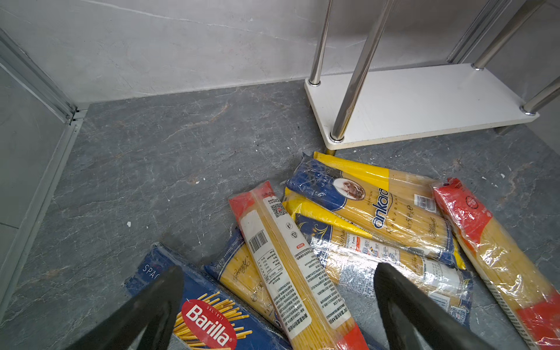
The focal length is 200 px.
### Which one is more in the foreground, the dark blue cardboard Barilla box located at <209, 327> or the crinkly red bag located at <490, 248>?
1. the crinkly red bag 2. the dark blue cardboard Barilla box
2.

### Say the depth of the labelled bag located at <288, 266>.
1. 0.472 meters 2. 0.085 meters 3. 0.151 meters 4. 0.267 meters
4.

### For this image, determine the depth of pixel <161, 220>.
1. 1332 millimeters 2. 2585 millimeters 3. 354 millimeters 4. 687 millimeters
3.

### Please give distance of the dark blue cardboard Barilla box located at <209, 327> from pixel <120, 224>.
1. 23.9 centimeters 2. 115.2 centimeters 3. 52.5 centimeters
1.

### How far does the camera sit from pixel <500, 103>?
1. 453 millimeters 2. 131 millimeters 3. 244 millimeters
1.

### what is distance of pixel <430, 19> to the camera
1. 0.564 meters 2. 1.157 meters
1.

